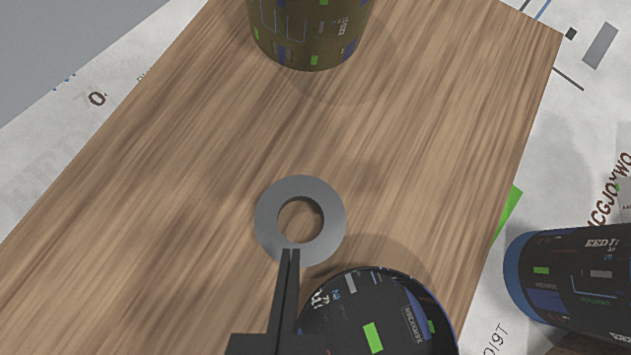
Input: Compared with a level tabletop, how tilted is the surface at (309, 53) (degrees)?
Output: Approximately 89 deg
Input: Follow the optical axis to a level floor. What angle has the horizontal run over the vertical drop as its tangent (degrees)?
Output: Approximately 16 deg
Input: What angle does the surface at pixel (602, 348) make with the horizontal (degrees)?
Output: Approximately 90 deg
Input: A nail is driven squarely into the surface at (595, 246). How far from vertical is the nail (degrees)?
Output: Approximately 90 deg
